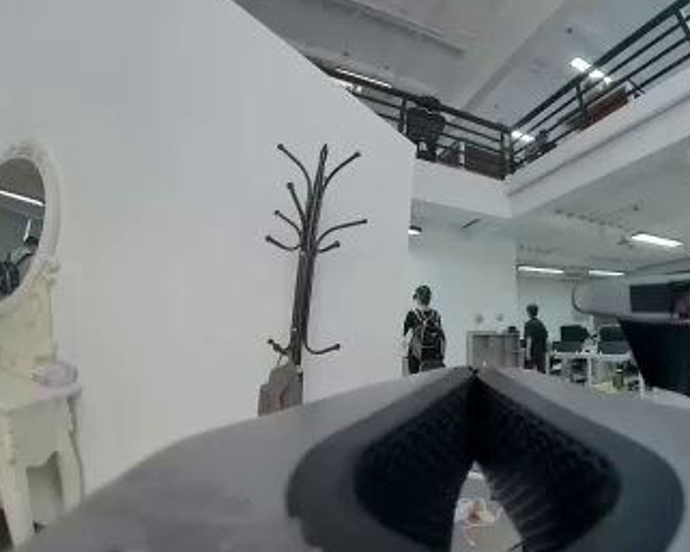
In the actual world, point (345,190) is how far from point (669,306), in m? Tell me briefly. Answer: About 1.40 meters apart.
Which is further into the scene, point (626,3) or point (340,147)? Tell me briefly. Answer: Farther: point (626,3)
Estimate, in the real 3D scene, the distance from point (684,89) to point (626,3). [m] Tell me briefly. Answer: 3.56 meters or so.
